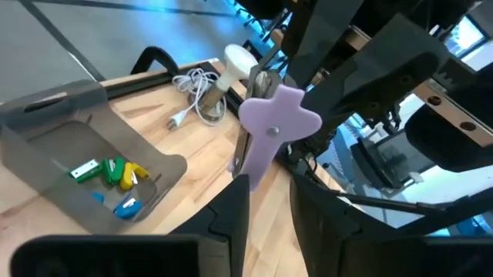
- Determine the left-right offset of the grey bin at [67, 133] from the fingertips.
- From here, 11.2 inches left.
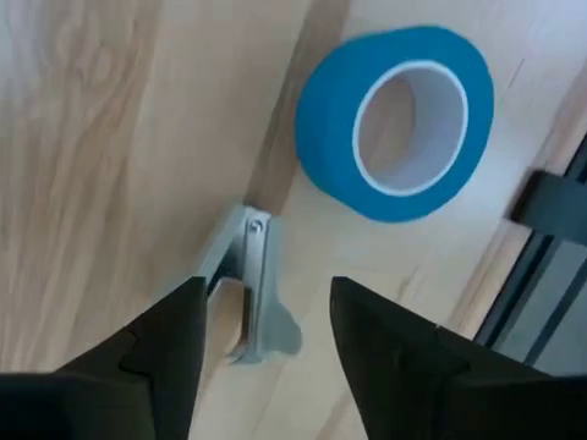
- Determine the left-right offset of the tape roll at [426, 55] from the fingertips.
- From here, 1.9 inches right.
